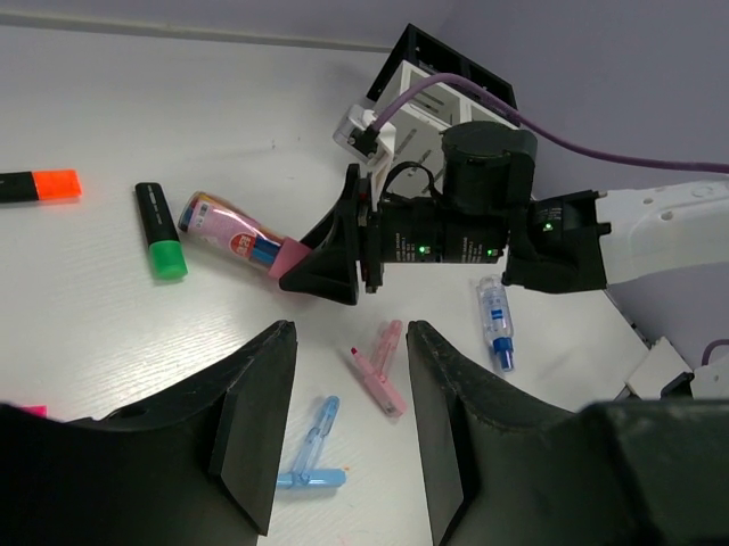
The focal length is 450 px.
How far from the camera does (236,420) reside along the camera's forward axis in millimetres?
84

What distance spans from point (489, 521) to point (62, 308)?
1.239ft

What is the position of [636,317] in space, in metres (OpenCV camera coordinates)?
(0.478, 0.069, 0.787)

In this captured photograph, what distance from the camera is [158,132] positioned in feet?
1.551

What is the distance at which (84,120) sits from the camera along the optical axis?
0.437 metres

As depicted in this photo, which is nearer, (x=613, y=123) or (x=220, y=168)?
(x=220, y=168)

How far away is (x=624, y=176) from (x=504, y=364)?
1.409ft

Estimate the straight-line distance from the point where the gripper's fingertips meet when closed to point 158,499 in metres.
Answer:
0.094

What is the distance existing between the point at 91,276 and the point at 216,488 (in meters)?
0.356

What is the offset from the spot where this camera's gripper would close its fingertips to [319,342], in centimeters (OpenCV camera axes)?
(-4.2, 4.6, 28.9)

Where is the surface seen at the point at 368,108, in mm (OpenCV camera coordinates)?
(1, -266, 692)

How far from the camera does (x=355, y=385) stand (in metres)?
0.434

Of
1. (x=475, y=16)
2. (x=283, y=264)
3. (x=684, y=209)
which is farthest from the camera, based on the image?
(x=475, y=16)

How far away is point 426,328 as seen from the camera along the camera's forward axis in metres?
0.133

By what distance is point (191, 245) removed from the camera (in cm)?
42.3

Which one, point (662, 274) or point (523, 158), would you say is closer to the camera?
point (523, 158)

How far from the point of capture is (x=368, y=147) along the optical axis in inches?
13.61

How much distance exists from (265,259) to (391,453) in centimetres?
21.6

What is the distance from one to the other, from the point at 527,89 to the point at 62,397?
2.724 ft

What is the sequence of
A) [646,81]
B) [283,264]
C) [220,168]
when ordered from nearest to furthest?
[283,264]
[220,168]
[646,81]

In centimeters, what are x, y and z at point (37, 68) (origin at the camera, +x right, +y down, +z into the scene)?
(-32.9, -21.0, 43.9)

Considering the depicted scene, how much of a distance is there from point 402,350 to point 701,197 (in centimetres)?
29.6

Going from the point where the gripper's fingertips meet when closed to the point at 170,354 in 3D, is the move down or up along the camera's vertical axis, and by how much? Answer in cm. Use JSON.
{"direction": "down", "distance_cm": 4.5}

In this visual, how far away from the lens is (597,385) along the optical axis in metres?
0.617

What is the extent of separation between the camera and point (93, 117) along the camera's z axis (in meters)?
0.443

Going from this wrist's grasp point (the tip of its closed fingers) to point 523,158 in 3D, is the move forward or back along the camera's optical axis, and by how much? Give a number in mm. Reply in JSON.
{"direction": "forward", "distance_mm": 172}

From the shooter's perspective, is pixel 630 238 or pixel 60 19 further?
pixel 60 19
